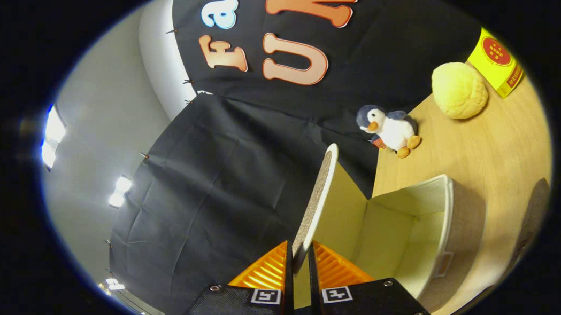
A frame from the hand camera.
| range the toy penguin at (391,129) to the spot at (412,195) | 323 millimeters |
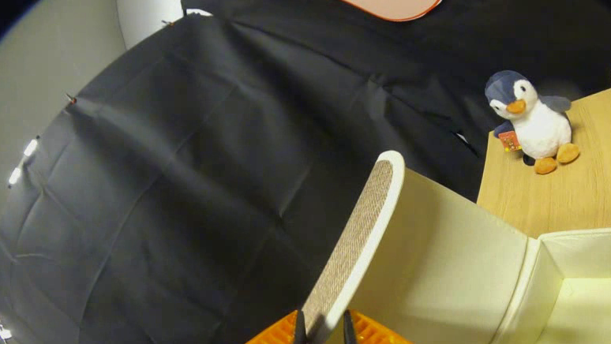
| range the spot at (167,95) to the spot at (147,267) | 632 millimeters |
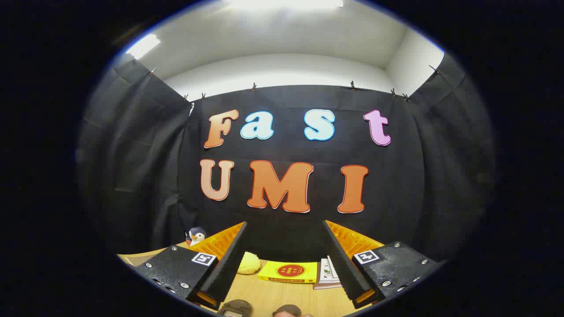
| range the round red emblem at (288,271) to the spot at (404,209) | 785 millimeters |
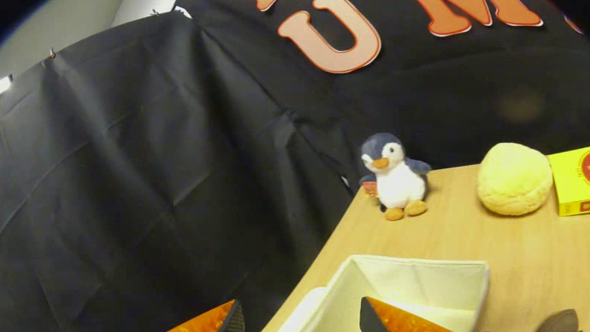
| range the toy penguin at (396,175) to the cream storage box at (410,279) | 314 millimeters |
